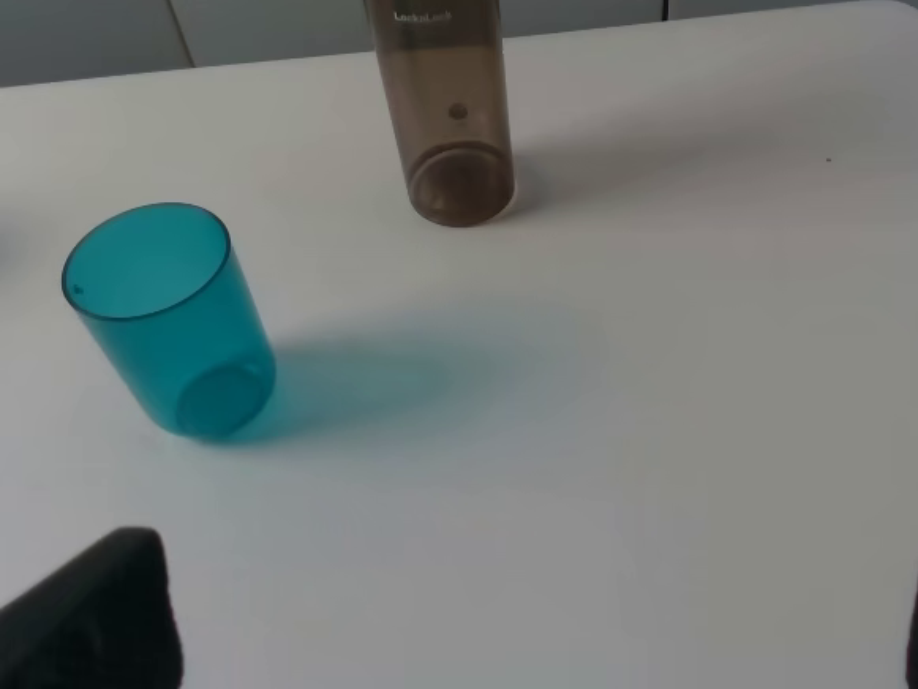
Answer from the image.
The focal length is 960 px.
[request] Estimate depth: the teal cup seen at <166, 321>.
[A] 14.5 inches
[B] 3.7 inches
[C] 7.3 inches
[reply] [A]
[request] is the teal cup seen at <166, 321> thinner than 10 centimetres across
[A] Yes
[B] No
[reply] [A]
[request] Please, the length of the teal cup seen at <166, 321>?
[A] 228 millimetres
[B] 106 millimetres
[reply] [B]
